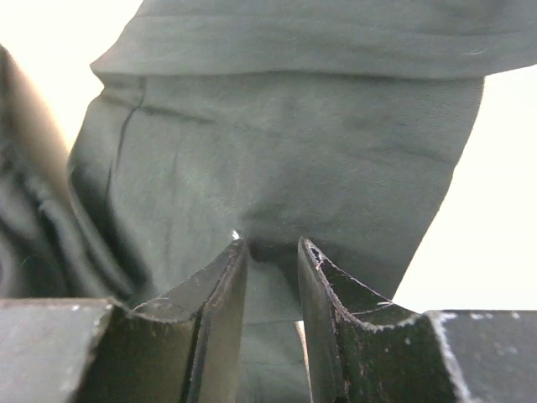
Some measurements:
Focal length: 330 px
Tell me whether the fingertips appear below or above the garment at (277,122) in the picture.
below
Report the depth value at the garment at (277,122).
5.5 in
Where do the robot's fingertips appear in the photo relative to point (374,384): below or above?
above
